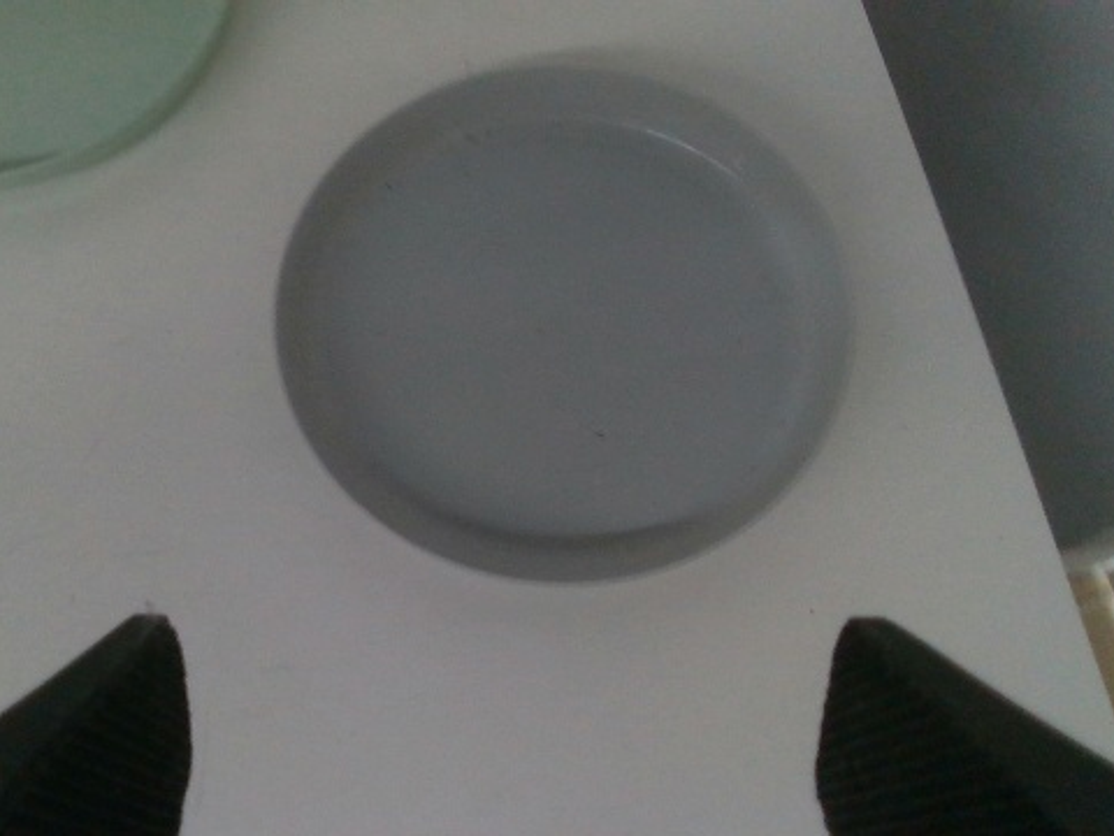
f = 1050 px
Measured from the camera, the grey bowl near (565, 293) is 36.8 centimeters away.
The span of the grey bowl near (565, 293) from edge to edge is 19.4 centimeters.
